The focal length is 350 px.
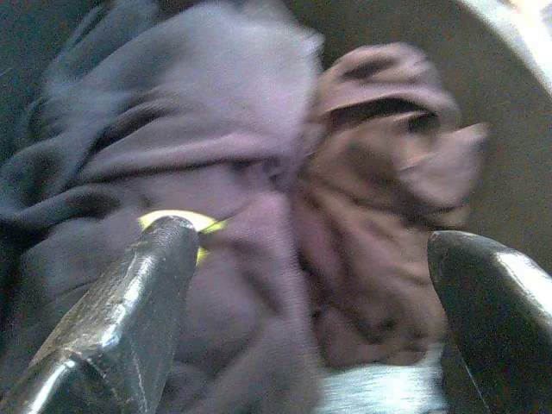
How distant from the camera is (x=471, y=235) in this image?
0.289 ft

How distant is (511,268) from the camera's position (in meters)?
0.07

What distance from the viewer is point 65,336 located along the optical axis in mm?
57

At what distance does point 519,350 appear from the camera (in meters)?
0.07

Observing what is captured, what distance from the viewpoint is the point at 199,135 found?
0.483 feet

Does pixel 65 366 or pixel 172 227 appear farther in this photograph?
pixel 172 227

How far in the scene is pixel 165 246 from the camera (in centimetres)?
7.9

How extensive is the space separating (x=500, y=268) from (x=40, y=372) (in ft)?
0.27

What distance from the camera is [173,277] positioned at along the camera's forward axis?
0.08 meters

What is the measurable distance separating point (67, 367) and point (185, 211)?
87 millimetres

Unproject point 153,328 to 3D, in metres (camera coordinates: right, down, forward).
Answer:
(-0.024, 0.024, 0.067)

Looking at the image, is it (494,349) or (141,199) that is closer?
(494,349)

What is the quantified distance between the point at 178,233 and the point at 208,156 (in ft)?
0.20

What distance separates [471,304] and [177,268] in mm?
70

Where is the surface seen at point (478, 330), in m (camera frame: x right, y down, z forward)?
(0.045, 0.029, 0.078)

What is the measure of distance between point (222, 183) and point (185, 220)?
47 mm

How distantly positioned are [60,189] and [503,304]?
166 millimetres

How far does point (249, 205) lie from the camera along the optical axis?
146mm

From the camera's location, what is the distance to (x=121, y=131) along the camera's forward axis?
0.16 metres

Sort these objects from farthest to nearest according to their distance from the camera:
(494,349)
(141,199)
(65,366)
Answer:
(141,199) > (494,349) > (65,366)

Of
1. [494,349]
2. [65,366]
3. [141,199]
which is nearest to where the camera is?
[65,366]

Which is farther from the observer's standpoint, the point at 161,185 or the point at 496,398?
the point at 161,185

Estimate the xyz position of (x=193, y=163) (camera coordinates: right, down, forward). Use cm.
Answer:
(-3.5, -1.7, 14.2)
